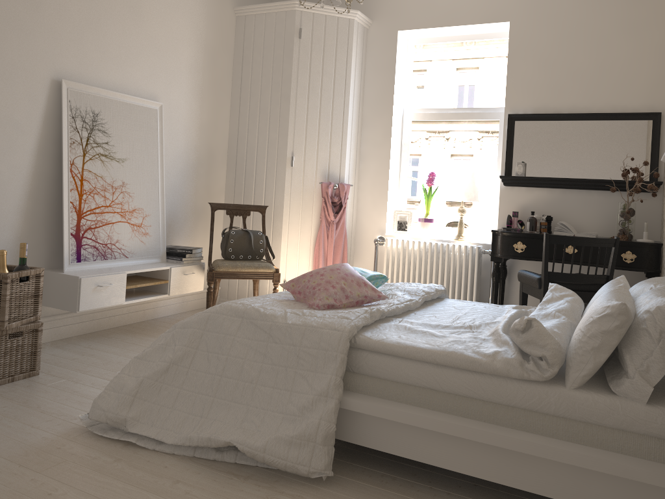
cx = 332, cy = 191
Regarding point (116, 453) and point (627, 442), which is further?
point (116, 453)

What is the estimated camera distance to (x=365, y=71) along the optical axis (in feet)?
16.9

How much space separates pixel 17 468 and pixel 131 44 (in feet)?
9.33

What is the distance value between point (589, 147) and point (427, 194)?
1.31 metres

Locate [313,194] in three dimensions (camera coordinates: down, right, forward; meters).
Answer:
(0.02, -0.16, 4.79)

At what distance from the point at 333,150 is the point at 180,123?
127 cm

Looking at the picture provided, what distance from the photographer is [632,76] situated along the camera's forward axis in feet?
13.7

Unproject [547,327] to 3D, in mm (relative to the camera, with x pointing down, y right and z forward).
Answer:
(495, 783, 2084)

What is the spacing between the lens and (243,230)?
13.9 feet

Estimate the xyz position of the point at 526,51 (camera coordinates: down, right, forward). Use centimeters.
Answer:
(-111, 153, 451)

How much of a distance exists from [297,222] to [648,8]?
10.1ft

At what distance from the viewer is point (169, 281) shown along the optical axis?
13.0 ft

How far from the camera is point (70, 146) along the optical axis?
3.51m

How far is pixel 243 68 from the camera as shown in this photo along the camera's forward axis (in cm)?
495

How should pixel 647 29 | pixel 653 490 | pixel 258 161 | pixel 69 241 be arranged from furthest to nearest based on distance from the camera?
pixel 258 161 > pixel 647 29 > pixel 69 241 > pixel 653 490

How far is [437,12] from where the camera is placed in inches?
191

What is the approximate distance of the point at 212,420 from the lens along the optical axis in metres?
2.16

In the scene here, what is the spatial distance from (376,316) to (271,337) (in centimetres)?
43

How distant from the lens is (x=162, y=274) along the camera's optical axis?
3991 mm

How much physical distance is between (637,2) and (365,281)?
314 centimetres

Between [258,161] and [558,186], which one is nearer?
[558,186]

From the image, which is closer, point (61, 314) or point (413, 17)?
point (61, 314)

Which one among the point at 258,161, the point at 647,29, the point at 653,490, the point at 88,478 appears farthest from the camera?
the point at 258,161
